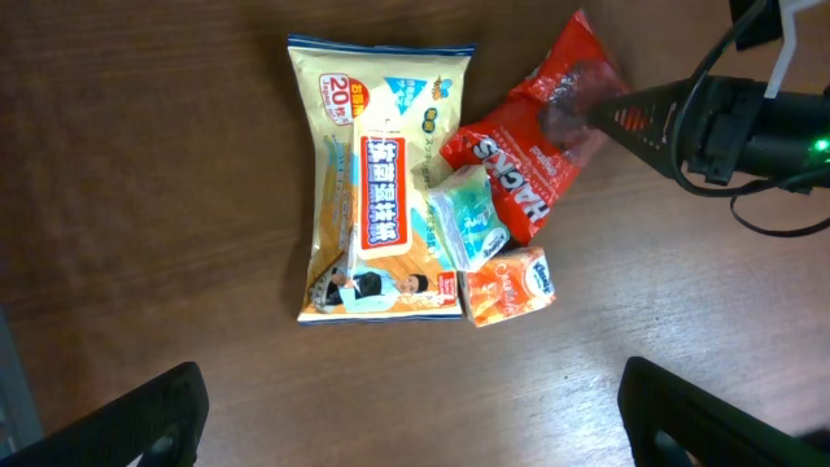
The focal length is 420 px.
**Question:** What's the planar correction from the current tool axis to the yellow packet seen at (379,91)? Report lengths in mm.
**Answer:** left: 26 mm; up: 32 mm

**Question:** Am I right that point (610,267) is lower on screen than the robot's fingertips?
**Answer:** no

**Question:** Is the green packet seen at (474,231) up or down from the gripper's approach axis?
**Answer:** down

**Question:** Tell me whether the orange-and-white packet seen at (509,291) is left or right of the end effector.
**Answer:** right

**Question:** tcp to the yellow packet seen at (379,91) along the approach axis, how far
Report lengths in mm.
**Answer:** 241 mm

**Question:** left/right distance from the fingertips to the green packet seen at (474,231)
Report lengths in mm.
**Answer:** right: 44 mm

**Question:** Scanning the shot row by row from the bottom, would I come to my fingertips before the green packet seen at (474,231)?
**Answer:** yes

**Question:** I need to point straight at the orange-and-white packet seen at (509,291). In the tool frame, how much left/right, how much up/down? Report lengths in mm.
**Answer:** right: 78 mm; down: 126 mm

